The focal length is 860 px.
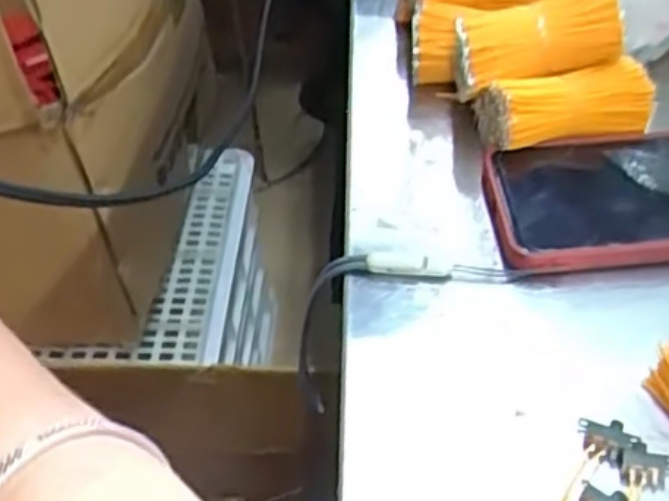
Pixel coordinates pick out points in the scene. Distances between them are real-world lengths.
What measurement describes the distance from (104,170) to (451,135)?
0.417 metres

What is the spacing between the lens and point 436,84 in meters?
0.473

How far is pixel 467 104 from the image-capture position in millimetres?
449

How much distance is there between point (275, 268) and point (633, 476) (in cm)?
129.3

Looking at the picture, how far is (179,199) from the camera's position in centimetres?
105.9

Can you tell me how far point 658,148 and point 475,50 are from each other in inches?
6.24

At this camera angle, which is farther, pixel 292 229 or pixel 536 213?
pixel 292 229

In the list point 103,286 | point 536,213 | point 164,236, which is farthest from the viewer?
point 164,236

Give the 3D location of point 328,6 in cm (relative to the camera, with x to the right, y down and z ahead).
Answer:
(-0.7, -29.4, 105.3)

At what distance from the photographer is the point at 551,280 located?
1.243 feet

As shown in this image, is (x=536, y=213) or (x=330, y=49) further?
(x=330, y=49)

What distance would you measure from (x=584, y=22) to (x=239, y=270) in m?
0.714

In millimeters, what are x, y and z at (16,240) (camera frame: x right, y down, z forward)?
(-271, -8, 752)

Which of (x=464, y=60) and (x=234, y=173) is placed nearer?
(x=464, y=60)

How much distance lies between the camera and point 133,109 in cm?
78.7

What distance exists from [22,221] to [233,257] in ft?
1.165

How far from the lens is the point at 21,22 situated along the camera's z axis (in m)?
0.631

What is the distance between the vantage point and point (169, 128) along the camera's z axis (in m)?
0.875

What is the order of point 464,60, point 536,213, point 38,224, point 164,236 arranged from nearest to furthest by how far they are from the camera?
point 536,213 < point 464,60 < point 38,224 < point 164,236

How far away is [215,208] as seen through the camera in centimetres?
106.7

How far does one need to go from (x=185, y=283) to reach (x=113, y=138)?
271 mm

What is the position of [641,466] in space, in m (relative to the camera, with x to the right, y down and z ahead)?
(0.111, 0.078, 0.303)

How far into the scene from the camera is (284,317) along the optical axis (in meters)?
1.621
